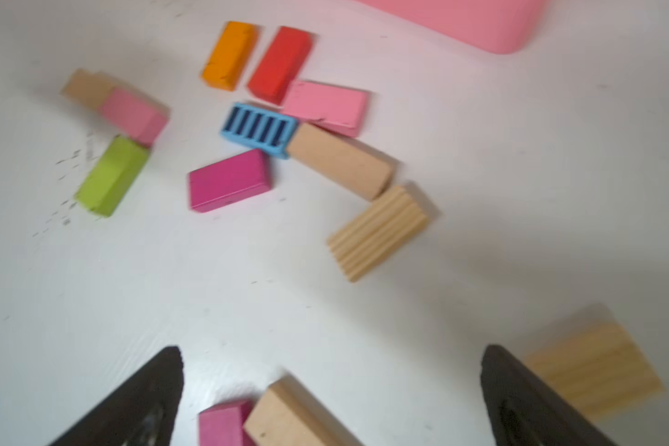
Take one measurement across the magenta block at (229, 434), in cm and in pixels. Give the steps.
Actual size ≈ 3.1 cm
Endpoints: (198, 435), (248, 434)
Apparent size = √((248 - 198)² + (435 - 434)²) = 50 px
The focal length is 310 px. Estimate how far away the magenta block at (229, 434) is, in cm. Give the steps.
Depth = focal length · actual size / apparent size = 310 · 3.1 / 50 = 19.2 cm
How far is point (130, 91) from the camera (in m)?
0.303
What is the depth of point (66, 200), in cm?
27.7
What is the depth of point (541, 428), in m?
0.072
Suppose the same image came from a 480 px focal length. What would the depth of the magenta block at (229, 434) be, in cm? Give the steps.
Depth = focal length · actual size / apparent size = 480 · 3.1 / 50 = 29.8 cm
